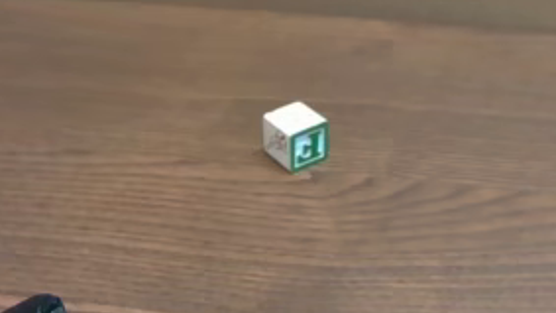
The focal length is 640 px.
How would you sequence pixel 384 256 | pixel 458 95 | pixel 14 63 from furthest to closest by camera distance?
1. pixel 14 63
2. pixel 458 95
3. pixel 384 256

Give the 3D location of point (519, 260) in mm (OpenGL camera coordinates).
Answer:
(128, -56, -328)

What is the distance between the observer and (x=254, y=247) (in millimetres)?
353

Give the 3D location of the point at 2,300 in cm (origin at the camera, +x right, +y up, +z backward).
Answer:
(-12.8, -6.7, -33.8)

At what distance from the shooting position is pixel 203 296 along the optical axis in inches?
12.92

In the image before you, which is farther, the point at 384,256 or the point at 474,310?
the point at 384,256

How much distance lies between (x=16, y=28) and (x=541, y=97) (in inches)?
18.24

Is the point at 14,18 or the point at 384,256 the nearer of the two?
the point at 384,256

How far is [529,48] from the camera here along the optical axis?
0.540 metres

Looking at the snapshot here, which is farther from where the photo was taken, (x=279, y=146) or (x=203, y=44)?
(x=203, y=44)

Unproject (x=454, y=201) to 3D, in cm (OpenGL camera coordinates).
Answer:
(10.5, -2.7, -37.1)

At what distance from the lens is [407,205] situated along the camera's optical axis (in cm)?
37.3

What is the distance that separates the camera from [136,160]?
0.428 meters

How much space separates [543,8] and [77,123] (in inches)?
16.14

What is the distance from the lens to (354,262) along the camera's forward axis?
0.338m

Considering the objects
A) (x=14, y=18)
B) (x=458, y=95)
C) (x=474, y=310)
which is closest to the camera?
(x=474, y=310)

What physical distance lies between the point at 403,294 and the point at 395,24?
0.339 meters

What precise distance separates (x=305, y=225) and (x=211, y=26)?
0.966 ft

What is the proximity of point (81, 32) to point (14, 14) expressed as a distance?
0.087 metres

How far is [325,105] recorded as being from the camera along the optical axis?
474 millimetres

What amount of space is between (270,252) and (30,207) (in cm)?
14.5

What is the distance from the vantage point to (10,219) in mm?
389

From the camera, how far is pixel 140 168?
421 mm
